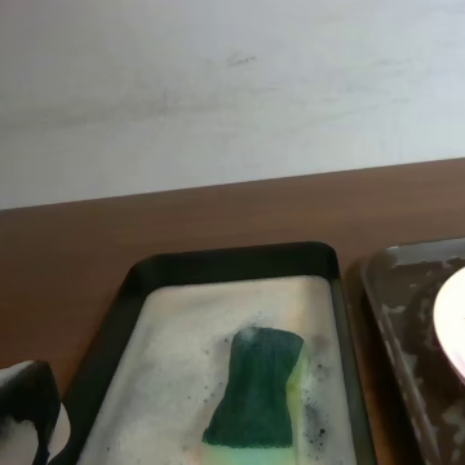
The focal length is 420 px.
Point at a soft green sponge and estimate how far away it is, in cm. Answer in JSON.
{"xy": [252, 433], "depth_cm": 23.4}
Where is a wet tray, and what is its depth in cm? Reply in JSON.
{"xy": [407, 271], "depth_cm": 38.9}
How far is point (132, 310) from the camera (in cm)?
36.4
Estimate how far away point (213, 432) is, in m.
0.24
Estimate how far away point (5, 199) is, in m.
0.65
